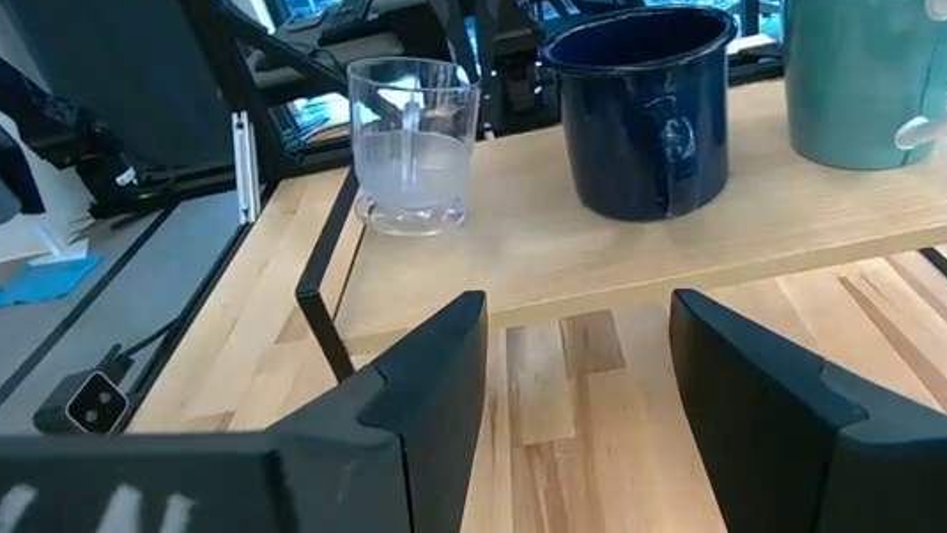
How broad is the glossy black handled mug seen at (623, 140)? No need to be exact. Approximately 0.08 m.
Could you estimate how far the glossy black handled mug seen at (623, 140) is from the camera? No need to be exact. It's 0.28 m away.
